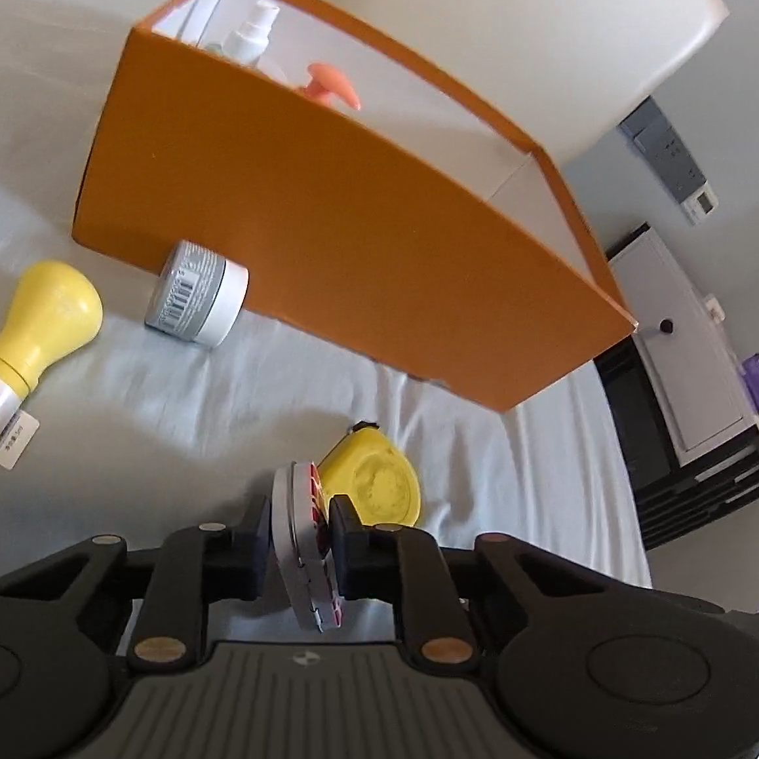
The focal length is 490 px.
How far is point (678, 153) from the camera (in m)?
0.65
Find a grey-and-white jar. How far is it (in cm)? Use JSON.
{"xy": [199, 295], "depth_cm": 19.9}
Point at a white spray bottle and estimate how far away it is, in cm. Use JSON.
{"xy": [248, 36], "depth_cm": 21.2}
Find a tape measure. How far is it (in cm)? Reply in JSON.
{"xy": [373, 482], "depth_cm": 21.2}
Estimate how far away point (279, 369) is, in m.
0.24
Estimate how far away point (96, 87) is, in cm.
27.8
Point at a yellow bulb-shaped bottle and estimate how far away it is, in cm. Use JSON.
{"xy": [25, 354], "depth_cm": 15.7}
